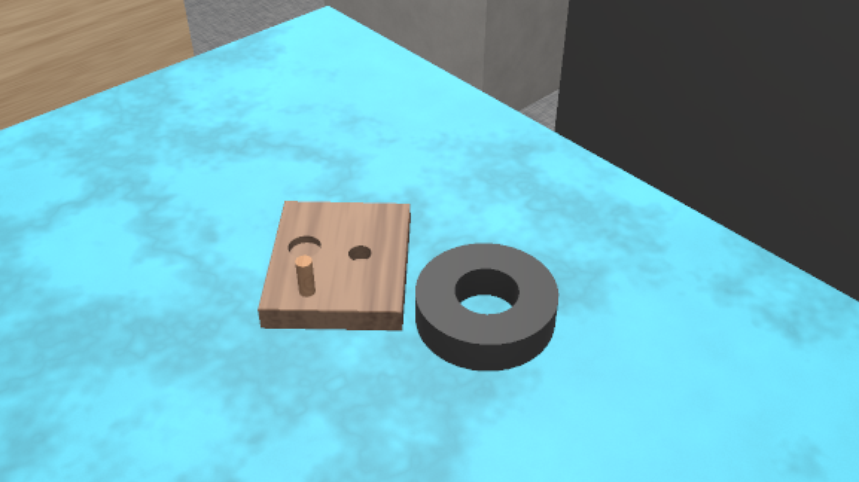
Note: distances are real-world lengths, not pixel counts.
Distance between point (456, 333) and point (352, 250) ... 9 cm
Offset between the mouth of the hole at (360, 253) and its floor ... 1 cm
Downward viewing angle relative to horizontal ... 42 deg
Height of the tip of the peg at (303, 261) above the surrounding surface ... 2 cm
